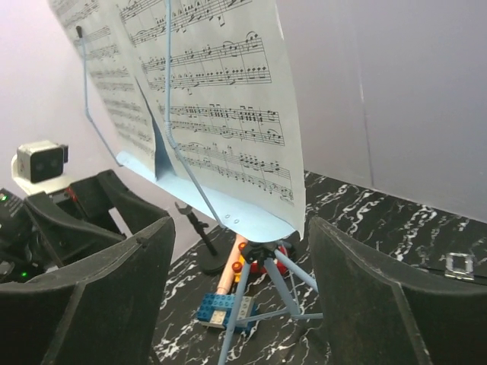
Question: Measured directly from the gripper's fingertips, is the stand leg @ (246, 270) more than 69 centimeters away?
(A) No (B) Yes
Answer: A

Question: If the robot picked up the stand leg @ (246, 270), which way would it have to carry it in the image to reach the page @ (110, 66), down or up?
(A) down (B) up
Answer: B

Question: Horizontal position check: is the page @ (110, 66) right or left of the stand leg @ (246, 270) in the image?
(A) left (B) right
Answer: A

